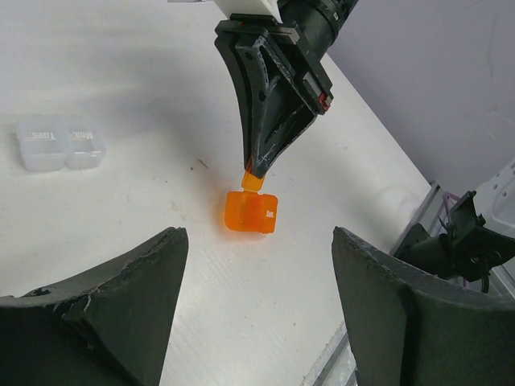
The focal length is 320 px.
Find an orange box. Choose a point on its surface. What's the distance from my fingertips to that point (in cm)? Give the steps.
Where the fingertips would meet: at (258, 234), depth ≈ 14.9 cm
Orange box: at (251, 212), depth ≈ 31.1 cm
Ahead = object depth − fingertip depth = 31.1 − 14.9 = 16.2 cm
Right of the fingertips ≈ -0.6 cm
Down from the fingertips ≈ -0.2 cm
Total distance = √(ahead² + right² + down²) = √(16.2² + (-0.6)² + (-0.2)²) = 16.2 cm
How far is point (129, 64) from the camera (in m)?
0.357
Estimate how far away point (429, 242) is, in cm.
44.3
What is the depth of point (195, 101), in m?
0.388
